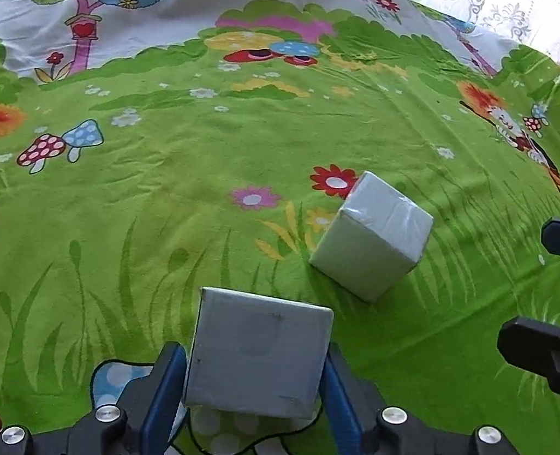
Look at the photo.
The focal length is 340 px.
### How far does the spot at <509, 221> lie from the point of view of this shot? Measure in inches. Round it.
9 in

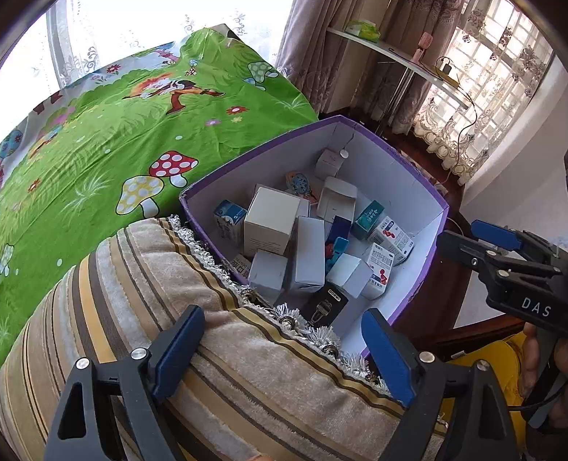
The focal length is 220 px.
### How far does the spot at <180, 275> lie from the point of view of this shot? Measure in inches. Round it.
5 in

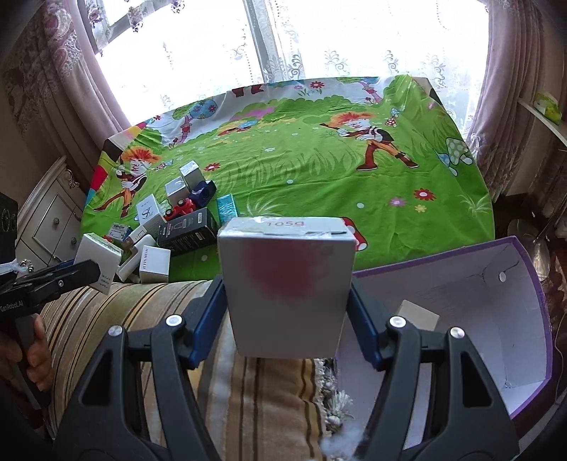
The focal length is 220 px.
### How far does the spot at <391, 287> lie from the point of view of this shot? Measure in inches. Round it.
9 in

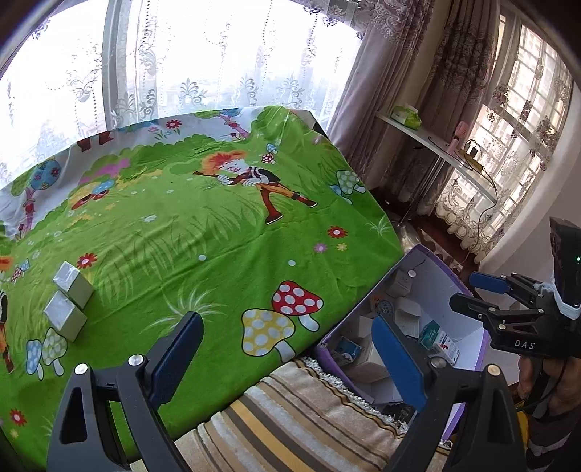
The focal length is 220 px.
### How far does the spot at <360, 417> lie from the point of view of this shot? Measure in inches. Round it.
6 in

